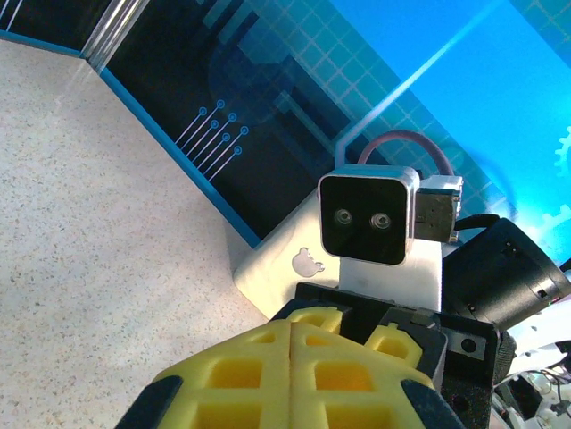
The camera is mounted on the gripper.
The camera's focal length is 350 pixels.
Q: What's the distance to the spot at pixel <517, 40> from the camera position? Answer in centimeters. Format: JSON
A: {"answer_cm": 55.0}
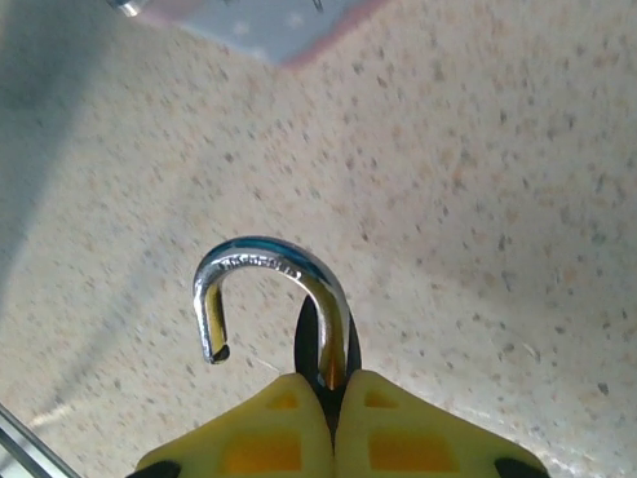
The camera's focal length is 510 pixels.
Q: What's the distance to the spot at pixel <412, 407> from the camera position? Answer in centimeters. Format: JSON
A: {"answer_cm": 7.8}
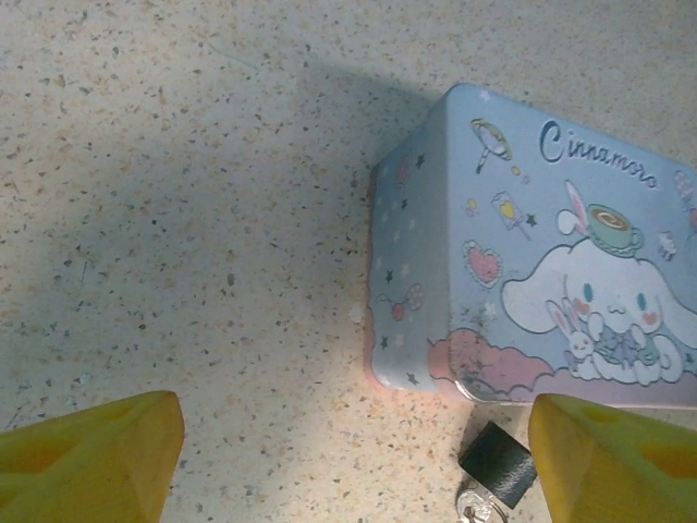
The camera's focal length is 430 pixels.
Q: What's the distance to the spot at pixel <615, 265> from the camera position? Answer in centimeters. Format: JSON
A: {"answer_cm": 18.9}
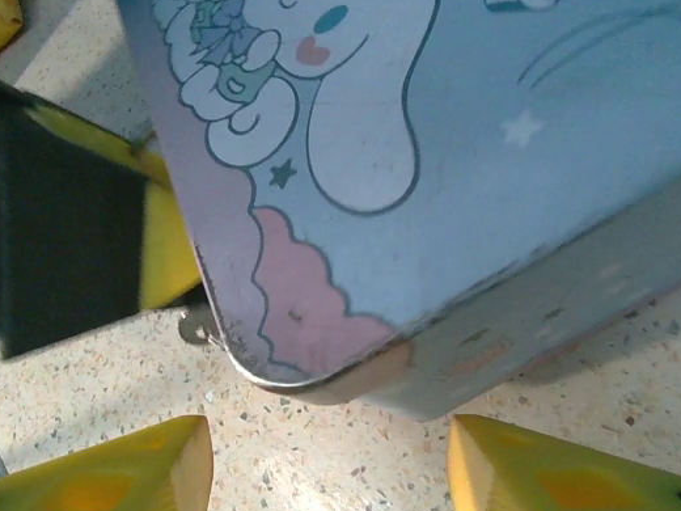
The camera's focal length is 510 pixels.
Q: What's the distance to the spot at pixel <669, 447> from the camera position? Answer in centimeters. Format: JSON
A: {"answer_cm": 12.4}
